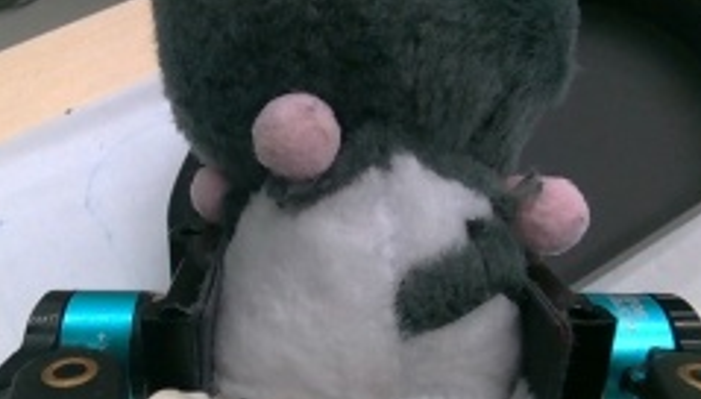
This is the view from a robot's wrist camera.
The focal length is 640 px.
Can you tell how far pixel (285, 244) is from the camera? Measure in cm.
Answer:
6.5 cm.
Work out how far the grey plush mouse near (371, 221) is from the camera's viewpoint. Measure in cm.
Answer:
6.2 cm.
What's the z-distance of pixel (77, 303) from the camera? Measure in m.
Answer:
0.083 m.
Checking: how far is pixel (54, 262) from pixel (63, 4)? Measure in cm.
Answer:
121.8 cm.
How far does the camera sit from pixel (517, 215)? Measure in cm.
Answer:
6.7 cm.
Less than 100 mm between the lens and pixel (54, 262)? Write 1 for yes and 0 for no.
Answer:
0
